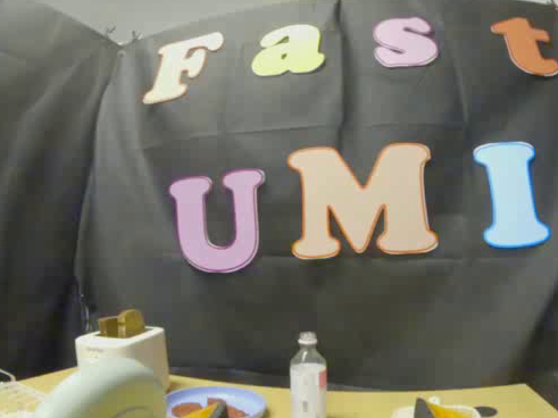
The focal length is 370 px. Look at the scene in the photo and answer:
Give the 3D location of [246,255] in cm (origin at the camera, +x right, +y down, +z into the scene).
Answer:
(-9.0, 14.0, 99.7)

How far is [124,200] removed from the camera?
1106 mm

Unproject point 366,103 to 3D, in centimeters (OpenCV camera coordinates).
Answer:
(23.3, -34.3, 98.4)

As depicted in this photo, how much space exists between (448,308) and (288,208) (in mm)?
510

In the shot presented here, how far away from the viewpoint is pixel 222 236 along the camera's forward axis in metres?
1.025

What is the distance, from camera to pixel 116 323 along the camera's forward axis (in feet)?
2.268

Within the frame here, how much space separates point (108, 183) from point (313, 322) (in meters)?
0.814

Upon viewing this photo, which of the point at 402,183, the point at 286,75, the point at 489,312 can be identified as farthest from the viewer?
the point at 286,75

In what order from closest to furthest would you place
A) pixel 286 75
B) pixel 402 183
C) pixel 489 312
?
pixel 489 312
pixel 402 183
pixel 286 75

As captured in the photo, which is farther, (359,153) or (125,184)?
(125,184)

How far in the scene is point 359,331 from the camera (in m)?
0.879

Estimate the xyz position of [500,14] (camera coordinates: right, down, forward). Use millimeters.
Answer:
(688, -797, 918)

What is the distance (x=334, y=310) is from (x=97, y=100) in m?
1.179

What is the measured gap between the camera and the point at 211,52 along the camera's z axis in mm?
1170

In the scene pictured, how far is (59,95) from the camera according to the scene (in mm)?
1066

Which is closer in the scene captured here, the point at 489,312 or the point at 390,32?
the point at 489,312

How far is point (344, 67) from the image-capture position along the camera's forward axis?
3.360ft

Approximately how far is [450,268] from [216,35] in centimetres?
115.2

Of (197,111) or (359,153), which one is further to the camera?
(197,111)

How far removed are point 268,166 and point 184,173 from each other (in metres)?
0.263

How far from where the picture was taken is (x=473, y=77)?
908 mm

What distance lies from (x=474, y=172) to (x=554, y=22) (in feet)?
2.521

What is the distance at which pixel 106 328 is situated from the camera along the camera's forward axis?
2.185 feet
